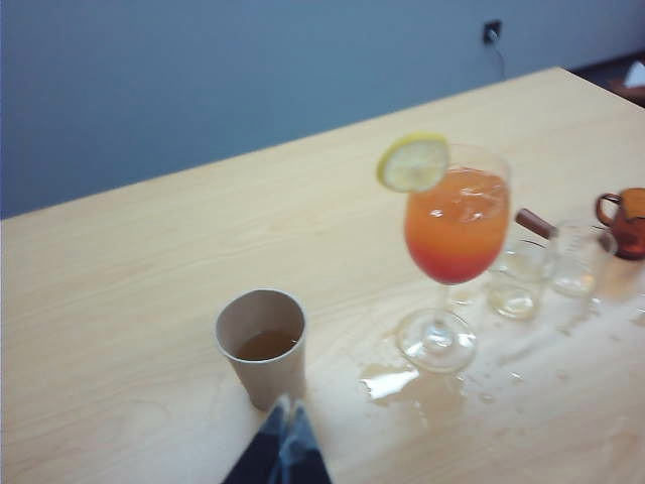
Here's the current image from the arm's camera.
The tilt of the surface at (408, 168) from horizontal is 88 deg.
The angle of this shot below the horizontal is 42 deg.
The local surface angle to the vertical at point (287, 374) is 7 deg.
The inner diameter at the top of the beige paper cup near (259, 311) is 0.07 meters.
